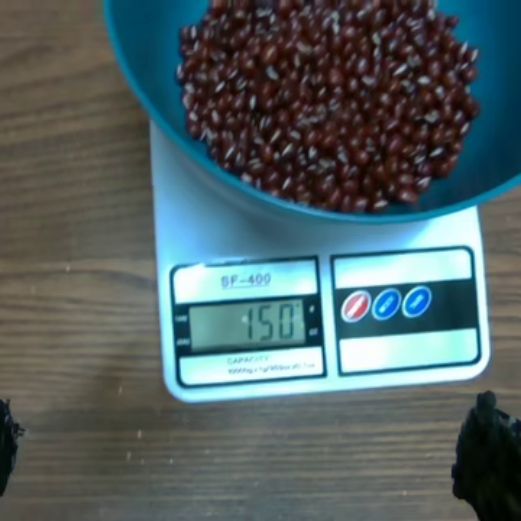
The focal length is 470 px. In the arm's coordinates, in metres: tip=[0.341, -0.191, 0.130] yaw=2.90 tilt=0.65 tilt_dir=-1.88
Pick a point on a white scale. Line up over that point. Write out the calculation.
White scale: at (311, 306)
Where the gripper would land: (228, 386)
Offset right in the picture ≈ 0.037 m
Offset up in the picture ≈ 0.036 m
Picture right, in the arm's axes = (cos(yaw), sin(yaw)) = (cos(2.90), sin(2.90)) = (-0.971, 0.239)
Picture up, in the arm's axes = (-sin(yaw), cos(yaw)) = (-0.239, -0.971)
Move = offset right × picture right + offset up × picture up = 0.037 × (-0.971, 0.239) + 0.036 × (-0.239, -0.971) = (-0.045, -0.026) m
New position = tip + move = (0.341, -0.191) + (-0.045, -0.026) = (0.296, -0.217) m
Length of the move = √((-0.045)² + (-0.026)²) = 0.052 m
Lined up to begin with (within 0.02 m)? 0.052 ≥ 0.02, so no
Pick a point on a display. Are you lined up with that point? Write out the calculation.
Display: at (251, 324)
Where the gripper would land: (228, 386)
Offset right in the picture ≈ 0.010 m
Offset up in the picture ≈ 0.027 m
Picture right, in the arm's axes = (cos(yaw), sin(yaw)) = (cos(2.90), sin(2.90)) = (-0.971, 0.239)
Picture up, in the arm's axes = (-sin(yaw), cos(yaw)) = (-0.239, -0.971)
Move = offset right × picture right + offset up × picture up = 0.010 × (-0.971, 0.239) + 0.027 × (-0.239, -0.971) = (-0.016, -0.024) m
New position = tip + move = (0.341, -0.191) + (-0.016, -0.024) = (0.325, -0.215) m
Length of the move = √((-0.016)² + (-0.024)²) = 0.029 m
Lined up (within 0.02 m)? 0.029 ≥ 0.02, so no
